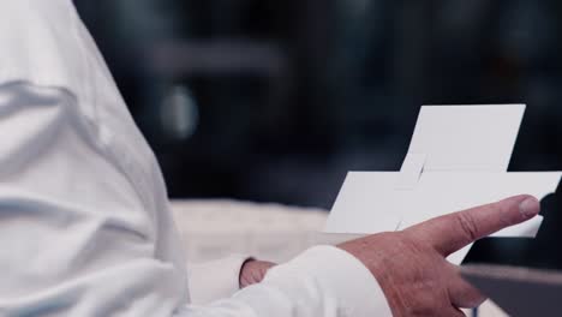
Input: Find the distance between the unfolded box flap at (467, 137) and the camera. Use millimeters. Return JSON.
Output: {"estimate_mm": 1184}
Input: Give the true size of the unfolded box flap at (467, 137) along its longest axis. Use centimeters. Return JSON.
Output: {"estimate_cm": 8.5}
